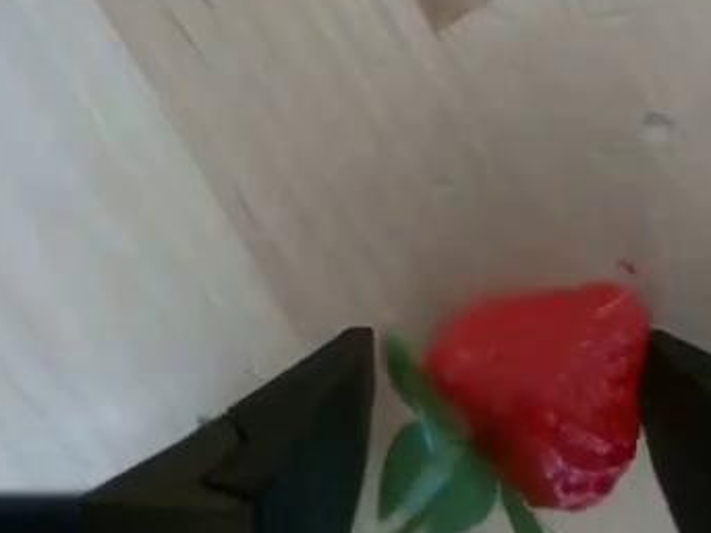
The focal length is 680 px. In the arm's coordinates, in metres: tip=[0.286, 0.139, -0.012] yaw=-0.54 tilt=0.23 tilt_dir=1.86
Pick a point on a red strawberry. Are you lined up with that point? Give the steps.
Red strawberry: pixel (544, 388)
Going straight down, the gripper lands at: (515, 360)
Error right in the picture ≈ 0.005 m
Error up in the picture ≈ 0.002 m
Picture right, in the arm's axes = (cos(yaw), sin(yaw)) = (cos(-0.54), sin(-0.54)) = (0.858, -0.514)
Picture up, in the arm's axes = (-sin(yaw), cos(yaw)) = (0.514, 0.858)
Move = error right * picture right + error up * picture up = 0.005 * (0.858, -0.514) + 0.002 * (0.514, 0.858) = (0.005, -0.001) m
New position = tip + move = (0.286, 0.139) + (0.005, -0.001) = (0.291, 0.138) m
Distance to move = sqrt(0.005^2 + (-0.001)^2) = 0.005 m
Lined up (within 0.02 m)? 0.005 < 0.02, so yes
